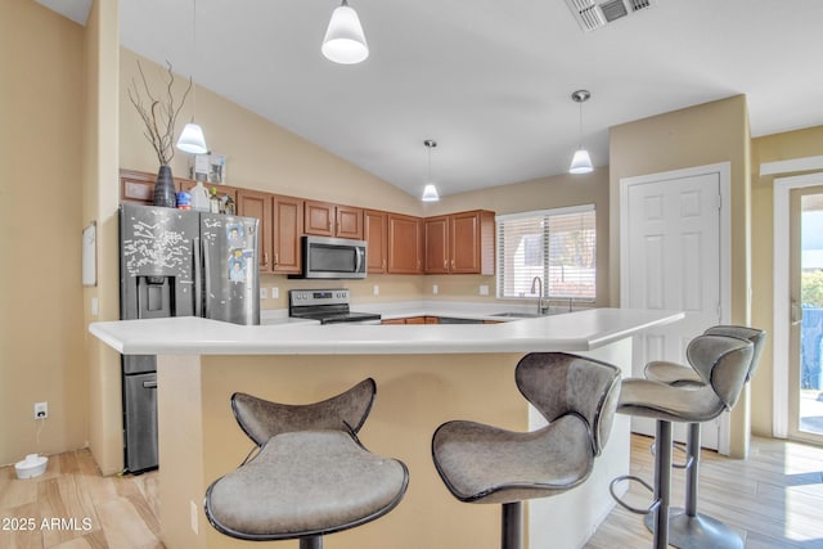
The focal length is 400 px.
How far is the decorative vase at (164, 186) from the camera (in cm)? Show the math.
Endpoints: (164, 164), (164, 207)
Actual span ≈ 30.6 cm
Apparent span = 207 − 164 = 43 px
Distance = focal length × actual span ÷ apparent span = 400 × 30.6 ÷ 43 = 284.7 cm
